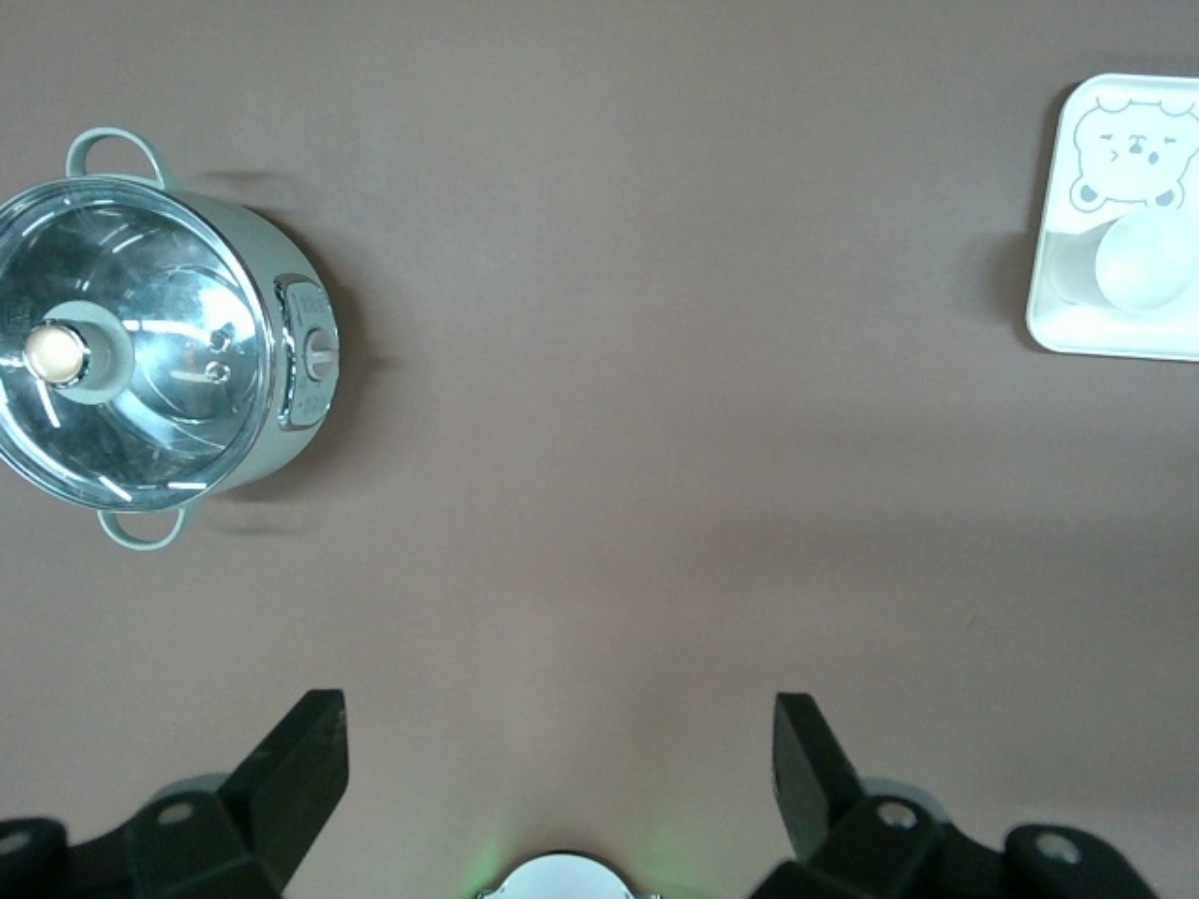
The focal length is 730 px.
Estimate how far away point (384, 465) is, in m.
0.670
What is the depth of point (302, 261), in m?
0.598
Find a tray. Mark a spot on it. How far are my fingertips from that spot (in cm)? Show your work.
Where the fingertips would meet: pixel (559, 732), depth ≈ 16.4 cm
Tray: pixel (1050, 281), depth ≈ 60.5 cm
Ahead = object depth - fingertip depth = 60.5 - 16.4 = 44.1 cm
Right of the fingertips ≈ 38.4 cm
Down from the fingertips ≈ -21.0 cm
Total distance = √(ahead² + right² + down²) = √(44.1² + 38.4² + (-21.0)²) = 62.1 cm
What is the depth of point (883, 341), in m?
0.631
